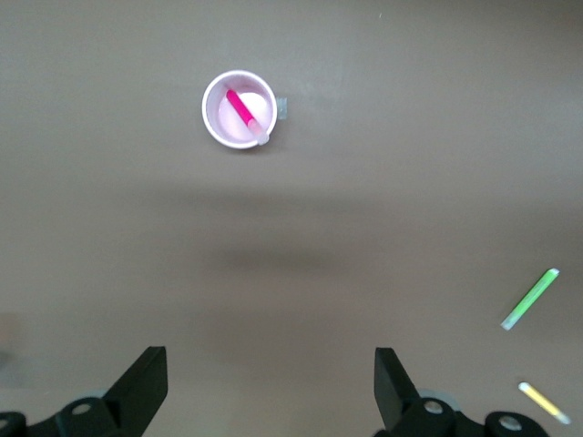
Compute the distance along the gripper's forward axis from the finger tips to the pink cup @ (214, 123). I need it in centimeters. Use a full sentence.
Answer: Along the tool axis, the pink cup @ (214, 123) sits beyond the tool tip by 32.7 cm.
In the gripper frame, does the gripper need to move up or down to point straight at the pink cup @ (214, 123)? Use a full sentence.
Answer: In the end effector's frame, pointing straight at the pink cup @ (214, 123) requires the gripper to move up.
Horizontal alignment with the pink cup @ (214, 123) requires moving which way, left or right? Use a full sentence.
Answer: With respect to the fingers, the pink cup @ (214, 123) is located on the left.
